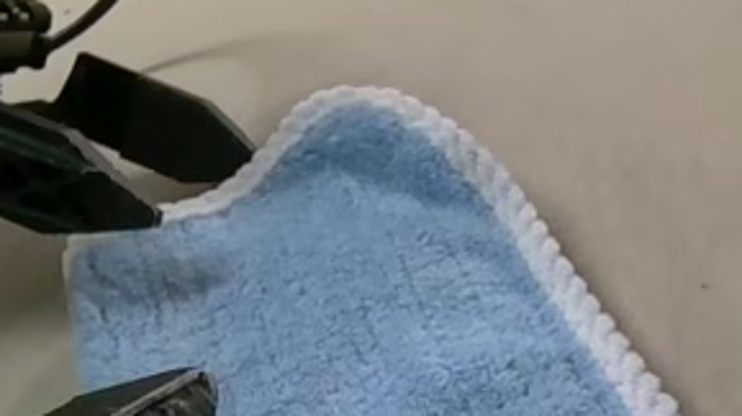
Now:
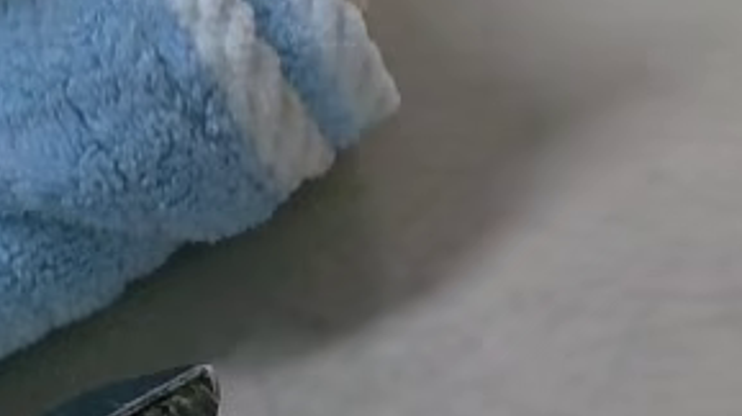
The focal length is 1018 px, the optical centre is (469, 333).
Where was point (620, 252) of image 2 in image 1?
out of view
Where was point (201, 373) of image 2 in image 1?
on the gripper
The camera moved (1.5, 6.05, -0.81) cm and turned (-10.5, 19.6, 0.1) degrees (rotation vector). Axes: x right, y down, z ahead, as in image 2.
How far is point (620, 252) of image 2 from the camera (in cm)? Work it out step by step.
Same point in image 1: out of view, so can't triangulate
Depth ≈ 16.9 cm
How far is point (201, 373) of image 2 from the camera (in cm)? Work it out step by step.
Same point in image 1: it moves with the camera, so can't triangulate
Depth ≈ 10.0 cm
